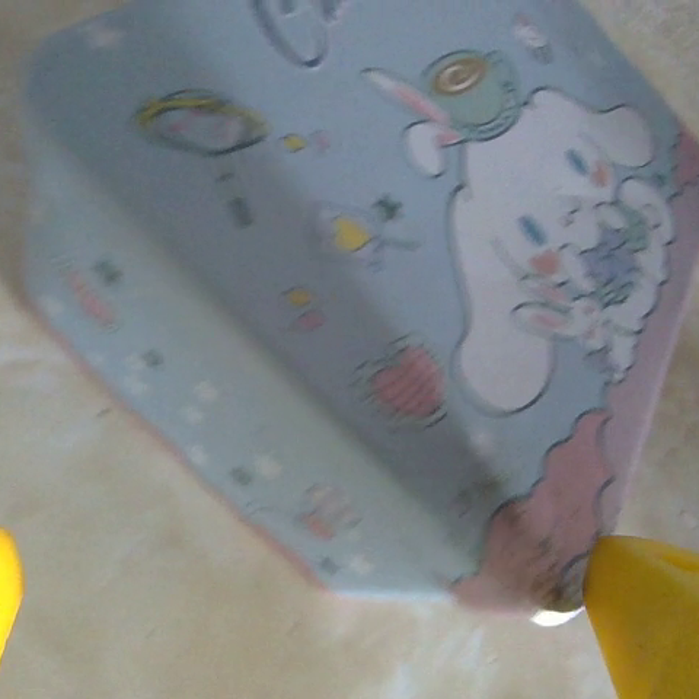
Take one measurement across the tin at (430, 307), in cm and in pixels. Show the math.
Real size ≈ 16.3 cm
Opposite edges: (37, 307), (683, 307)
Apparent size = 683 - 37 = 646 px
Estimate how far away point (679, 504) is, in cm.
23.7
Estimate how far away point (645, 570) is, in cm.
7.8
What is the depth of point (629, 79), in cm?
17.9
